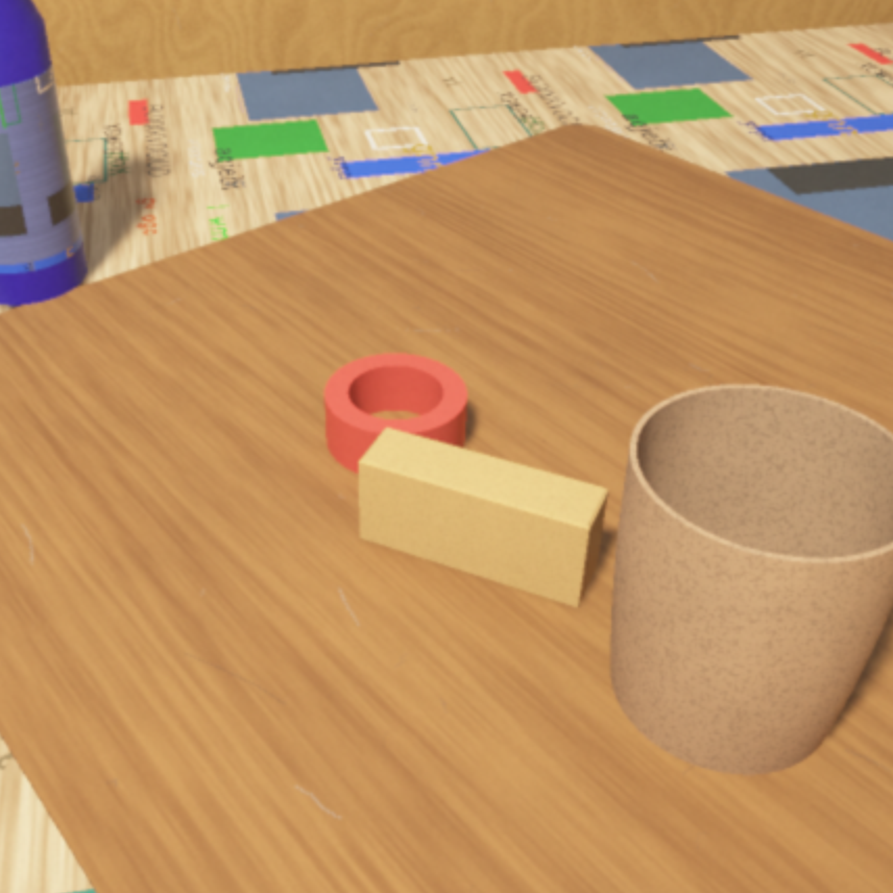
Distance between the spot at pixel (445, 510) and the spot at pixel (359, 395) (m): 0.080 meters
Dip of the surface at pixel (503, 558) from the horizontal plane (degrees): 90°
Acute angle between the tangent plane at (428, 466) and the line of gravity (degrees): 89°
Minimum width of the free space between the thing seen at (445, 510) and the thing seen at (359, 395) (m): 0.012 meters
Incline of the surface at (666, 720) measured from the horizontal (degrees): 84°
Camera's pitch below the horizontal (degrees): 37°
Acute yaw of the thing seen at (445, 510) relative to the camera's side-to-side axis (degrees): 23°
